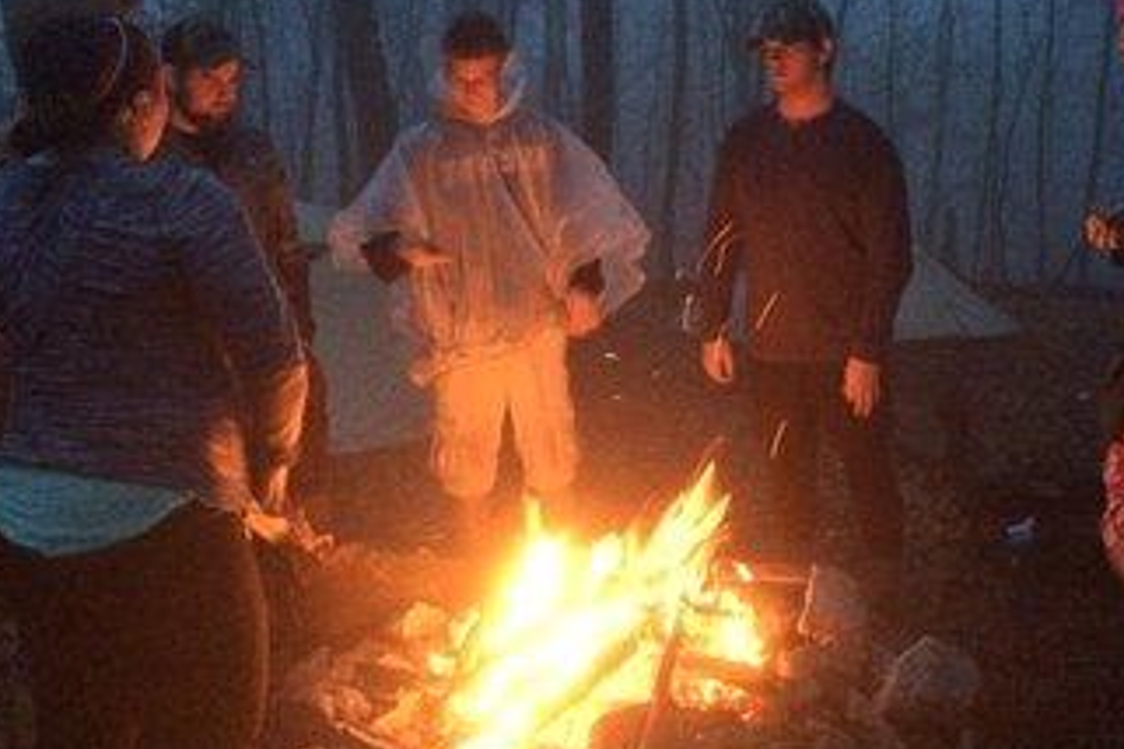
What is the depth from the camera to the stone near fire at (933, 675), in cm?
401.2
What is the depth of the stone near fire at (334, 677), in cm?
454.3
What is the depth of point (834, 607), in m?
4.547
